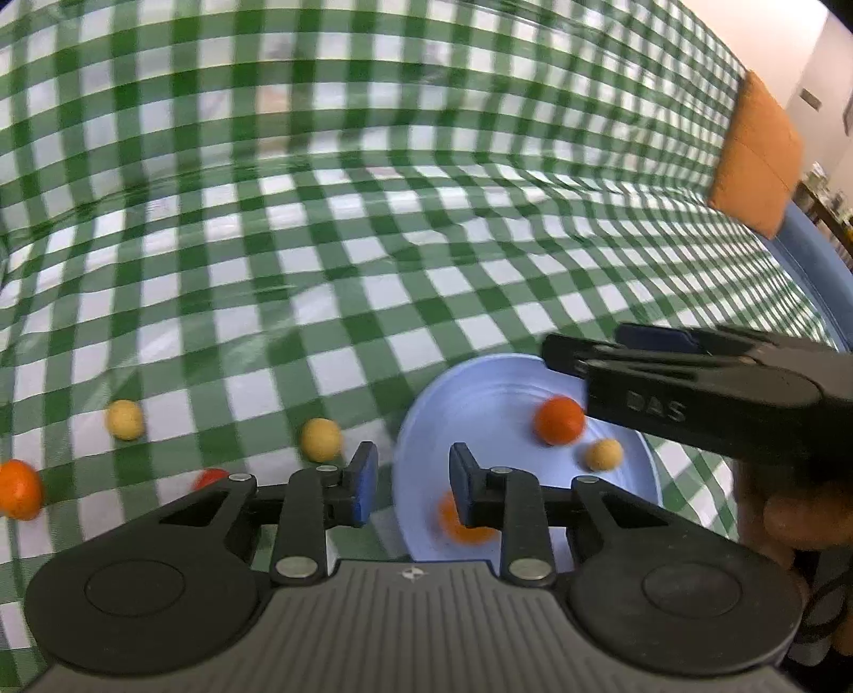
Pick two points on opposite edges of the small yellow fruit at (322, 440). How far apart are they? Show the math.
Physical size ≈ 2.5 cm
Edge pixels: (300, 440), (341, 440)
Apparent size = 341 - 300 = 41 px
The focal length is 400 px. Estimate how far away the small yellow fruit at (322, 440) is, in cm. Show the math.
Distance from the camera = focal length × physical size / apparent size = 400 × 2.5 / 41 = 24.4 cm
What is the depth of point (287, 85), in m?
0.316
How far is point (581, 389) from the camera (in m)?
0.288
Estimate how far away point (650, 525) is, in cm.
6.7
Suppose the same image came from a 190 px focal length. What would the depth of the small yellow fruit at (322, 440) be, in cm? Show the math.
Distance from the camera = focal length × physical size / apparent size = 190 × 2.5 / 41 = 11.6 cm
